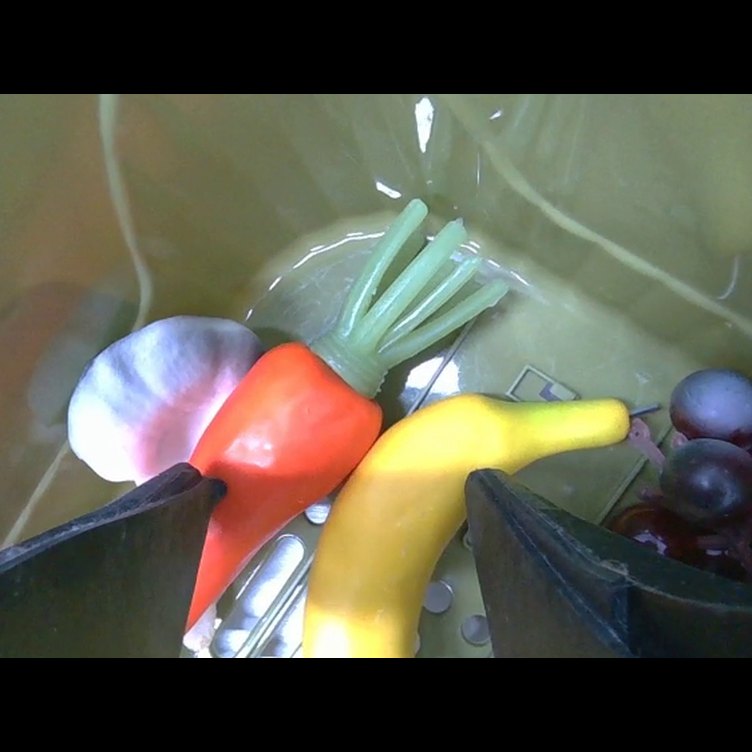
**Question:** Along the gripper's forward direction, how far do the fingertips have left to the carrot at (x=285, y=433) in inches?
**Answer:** 0.3 in

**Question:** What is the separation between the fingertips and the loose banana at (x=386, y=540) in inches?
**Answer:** 0.9 in

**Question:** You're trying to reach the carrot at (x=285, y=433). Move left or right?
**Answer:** Left

